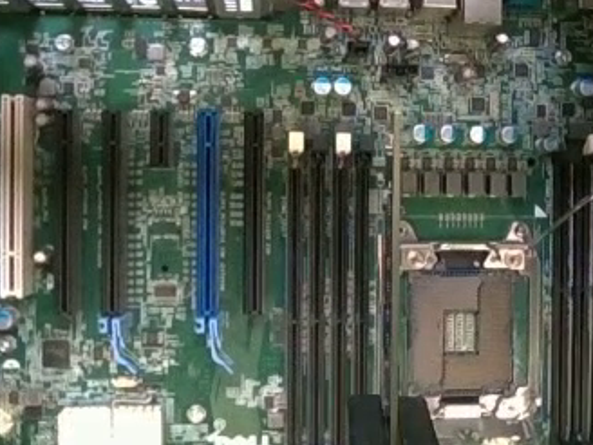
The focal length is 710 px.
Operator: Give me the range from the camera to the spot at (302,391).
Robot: 32.4 cm
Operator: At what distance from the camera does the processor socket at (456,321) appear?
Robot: 32.7 cm
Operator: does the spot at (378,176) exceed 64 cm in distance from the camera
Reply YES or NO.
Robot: NO
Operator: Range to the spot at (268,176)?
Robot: 32.3 cm
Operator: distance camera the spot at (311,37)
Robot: 32.1 cm
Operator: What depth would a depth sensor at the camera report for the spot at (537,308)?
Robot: 33.0 cm
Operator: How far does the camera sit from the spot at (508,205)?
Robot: 32.8 cm
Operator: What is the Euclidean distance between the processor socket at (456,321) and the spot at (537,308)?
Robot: 4.0 cm
